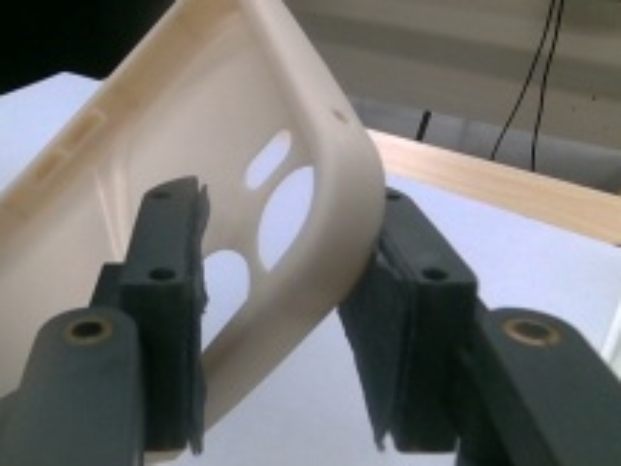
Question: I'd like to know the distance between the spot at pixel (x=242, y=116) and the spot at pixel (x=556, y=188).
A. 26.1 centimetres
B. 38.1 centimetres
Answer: B.

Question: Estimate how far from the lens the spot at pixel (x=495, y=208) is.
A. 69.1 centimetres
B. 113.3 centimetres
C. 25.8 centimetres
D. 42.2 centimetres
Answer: D.

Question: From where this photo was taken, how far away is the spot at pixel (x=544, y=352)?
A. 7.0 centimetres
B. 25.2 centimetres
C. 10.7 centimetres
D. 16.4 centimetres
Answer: A.

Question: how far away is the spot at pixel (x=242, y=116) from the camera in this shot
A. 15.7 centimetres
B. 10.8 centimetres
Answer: A.

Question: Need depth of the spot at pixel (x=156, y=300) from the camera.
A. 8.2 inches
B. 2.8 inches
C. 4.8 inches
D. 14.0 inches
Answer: B.

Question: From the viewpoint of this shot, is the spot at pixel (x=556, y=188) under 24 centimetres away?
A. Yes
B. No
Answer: B.

